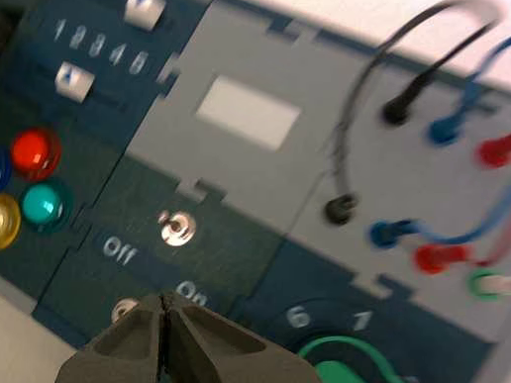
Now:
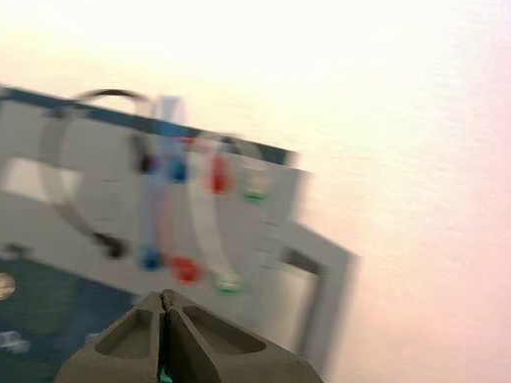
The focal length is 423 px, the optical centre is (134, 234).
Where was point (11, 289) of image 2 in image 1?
[194, 234]
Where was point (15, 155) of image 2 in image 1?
[219, 75]
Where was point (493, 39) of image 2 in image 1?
out of view
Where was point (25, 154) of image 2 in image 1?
[232, 76]
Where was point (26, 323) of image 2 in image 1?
[209, 276]
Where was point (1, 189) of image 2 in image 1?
[197, 114]
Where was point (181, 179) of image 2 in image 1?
[444, 141]
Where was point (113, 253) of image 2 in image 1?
[335, 218]
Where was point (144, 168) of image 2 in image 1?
[396, 118]
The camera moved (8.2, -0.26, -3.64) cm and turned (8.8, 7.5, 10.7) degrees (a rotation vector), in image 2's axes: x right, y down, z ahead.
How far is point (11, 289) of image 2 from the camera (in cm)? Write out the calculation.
Match in image 1: (194, 234)
Lens distortion: small
With the camera's turn undone = (194, 234) rotated by (-8.8, -7.5, -10.7) degrees = (144, 293)
Parallax in x = 144 - 11 = 133 px
Pixels from centre = 144 - 134 = 10 px
Depth = (focal length · move right - pixels from centre · move ahead) / parallax = (423 · 8.2 - 10 · (-3.64)) / 133 = (3468.6 - (-36.4)) / 133 = 3505 / 133 = 26.4 cm
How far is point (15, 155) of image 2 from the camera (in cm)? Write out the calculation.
Match in image 1: (219, 75)
Lens distortion: small
With the camera's turn undone = (219, 75) rotated by (-8.8, -7.5, -10.7) degrees = (137, 140)
Parallax in x = 137 - 15 = 122 px
Pixels from centre = 137 - 134 = 3 px
Depth = (focal length · move right - pixels from centre · move ahead) / parallax = (423 · 8.2 - 3 · (-3.64)) / 122 = (3468.6 - (-10.92)) / 122 = 3479.52 / 122 = 28.5 cm
